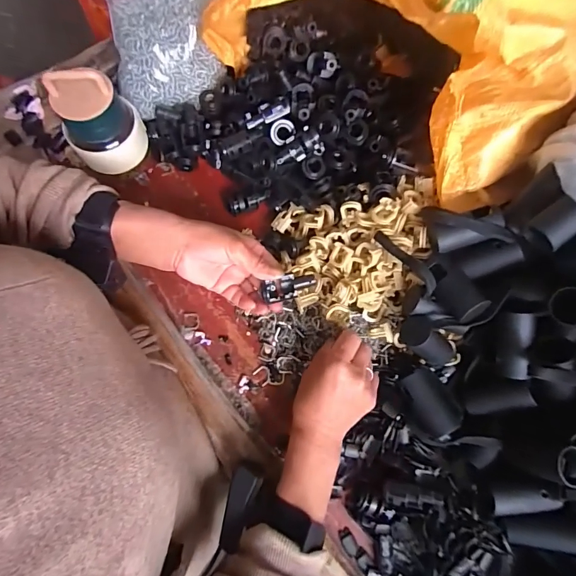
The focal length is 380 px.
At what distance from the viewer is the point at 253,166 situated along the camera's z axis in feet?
1.474

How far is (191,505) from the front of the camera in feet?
1.165

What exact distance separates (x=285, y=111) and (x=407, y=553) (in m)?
0.473

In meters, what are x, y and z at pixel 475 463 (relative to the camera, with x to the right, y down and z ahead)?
(0.174, 0.163, 0.356)

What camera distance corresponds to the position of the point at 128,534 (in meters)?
0.216

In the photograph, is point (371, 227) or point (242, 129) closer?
point (371, 227)

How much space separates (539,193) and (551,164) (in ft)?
0.083

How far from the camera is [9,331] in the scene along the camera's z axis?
22.1 centimetres

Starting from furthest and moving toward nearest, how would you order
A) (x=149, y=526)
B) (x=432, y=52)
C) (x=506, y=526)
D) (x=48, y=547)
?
1. (x=432, y=52)
2. (x=506, y=526)
3. (x=149, y=526)
4. (x=48, y=547)

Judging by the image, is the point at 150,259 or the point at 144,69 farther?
the point at 144,69

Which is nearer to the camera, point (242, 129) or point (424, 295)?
point (424, 295)

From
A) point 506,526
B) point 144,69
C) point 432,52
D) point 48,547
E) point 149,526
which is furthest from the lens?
point 432,52

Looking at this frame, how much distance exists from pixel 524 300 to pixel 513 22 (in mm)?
249

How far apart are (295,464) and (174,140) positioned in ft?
1.227

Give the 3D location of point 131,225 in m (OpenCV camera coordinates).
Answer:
(-0.145, -0.058, 0.356)

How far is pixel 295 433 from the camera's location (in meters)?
0.349

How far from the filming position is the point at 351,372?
1.139 ft

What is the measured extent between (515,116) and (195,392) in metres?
0.405

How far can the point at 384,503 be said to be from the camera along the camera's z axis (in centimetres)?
37.6

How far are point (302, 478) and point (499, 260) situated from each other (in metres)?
0.263

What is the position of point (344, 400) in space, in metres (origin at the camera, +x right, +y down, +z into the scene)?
(0.051, 0.102, 0.349)

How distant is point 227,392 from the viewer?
0.412 meters

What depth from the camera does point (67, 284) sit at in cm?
26.7
